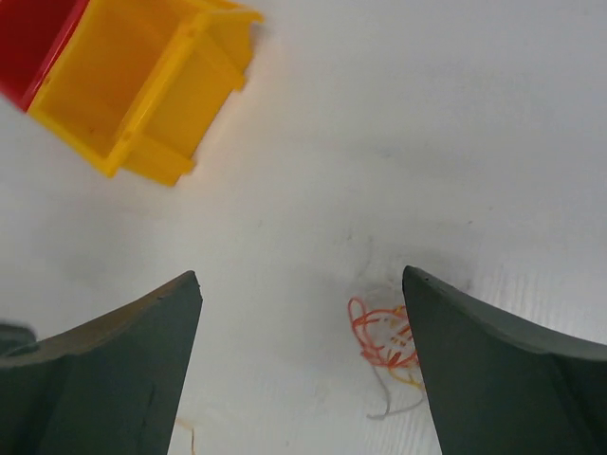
Straight-line range from the fingertips to the red bin at column 36, row 27: 42.4 cm.
The distance from the fingertips to the yellow bin at column 146, row 71 is 32.3 cm.
